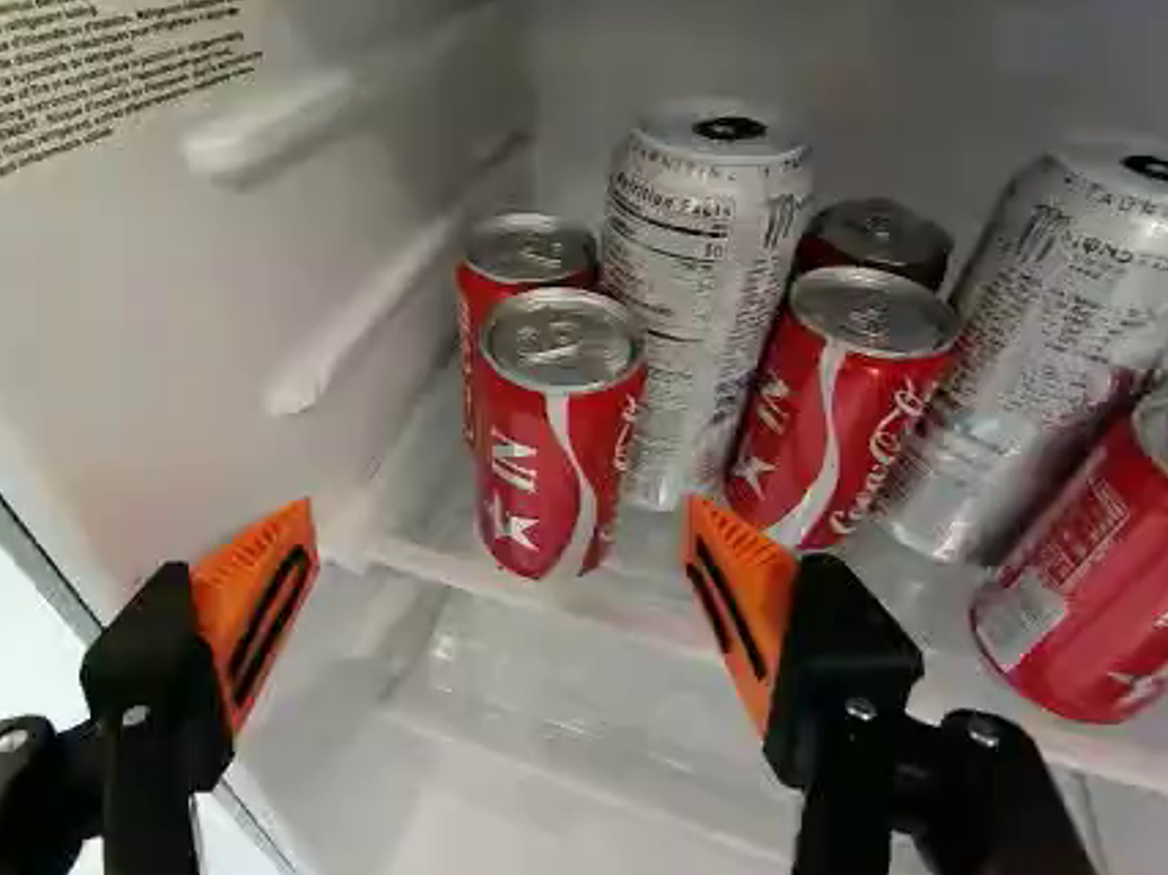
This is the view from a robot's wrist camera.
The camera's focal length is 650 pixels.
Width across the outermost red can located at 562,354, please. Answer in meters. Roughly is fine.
Around 0.05 meters
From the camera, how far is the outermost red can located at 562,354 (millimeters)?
Around 205 millimeters
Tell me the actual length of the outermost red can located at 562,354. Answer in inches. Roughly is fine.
Around 4 inches
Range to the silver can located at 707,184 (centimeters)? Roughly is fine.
Around 20 centimeters
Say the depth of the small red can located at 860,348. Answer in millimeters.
Around 209 millimeters
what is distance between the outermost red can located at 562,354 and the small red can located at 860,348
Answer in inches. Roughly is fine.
Around 4 inches
